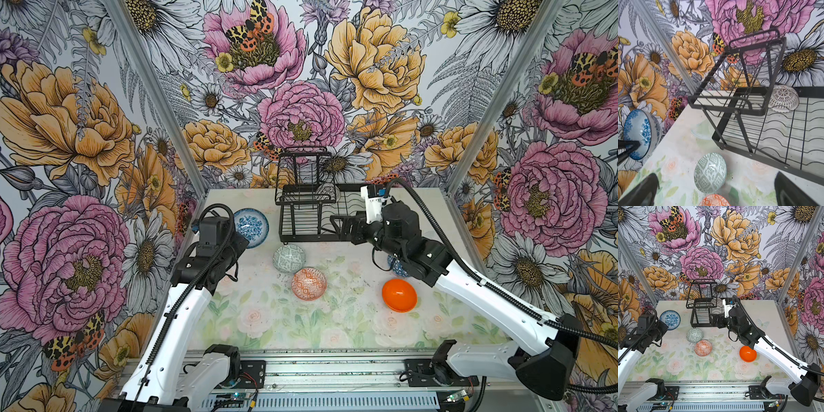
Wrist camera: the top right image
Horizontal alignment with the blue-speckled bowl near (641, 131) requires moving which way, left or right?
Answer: left
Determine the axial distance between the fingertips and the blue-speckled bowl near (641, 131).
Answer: around 20.8 centimeters
